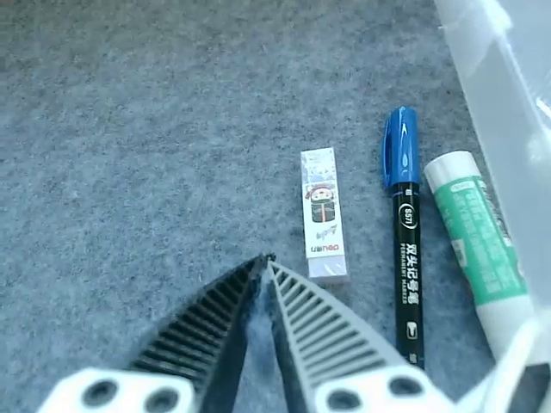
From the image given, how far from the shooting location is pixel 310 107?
0.211 meters

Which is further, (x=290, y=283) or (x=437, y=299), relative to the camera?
(x=437, y=299)

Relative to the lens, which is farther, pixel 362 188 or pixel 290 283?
pixel 362 188

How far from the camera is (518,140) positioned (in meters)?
0.175

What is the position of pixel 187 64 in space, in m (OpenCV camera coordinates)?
(-0.055, -0.089, 0.248)

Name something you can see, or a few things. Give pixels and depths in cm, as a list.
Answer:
- blue-capped permanent marker (402, 231): 16.6 cm
- small white eraser (322, 215): 17.1 cm
- green-and-white glue stick (473, 231): 15.1 cm

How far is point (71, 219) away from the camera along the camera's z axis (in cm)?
22.0

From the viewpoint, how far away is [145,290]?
7.50 inches

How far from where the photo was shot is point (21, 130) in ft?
0.857

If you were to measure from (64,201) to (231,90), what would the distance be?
0.117m

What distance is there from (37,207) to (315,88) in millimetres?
176

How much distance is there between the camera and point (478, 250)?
0.487 ft

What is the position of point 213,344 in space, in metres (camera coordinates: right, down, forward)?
(-0.014, 0.033, 0.092)

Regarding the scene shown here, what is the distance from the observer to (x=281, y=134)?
20.8 cm

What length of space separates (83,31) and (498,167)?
0.289 metres

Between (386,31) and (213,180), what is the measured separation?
128 mm

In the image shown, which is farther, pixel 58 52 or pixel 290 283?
pixel 58 52

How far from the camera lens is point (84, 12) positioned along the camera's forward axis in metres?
0.298
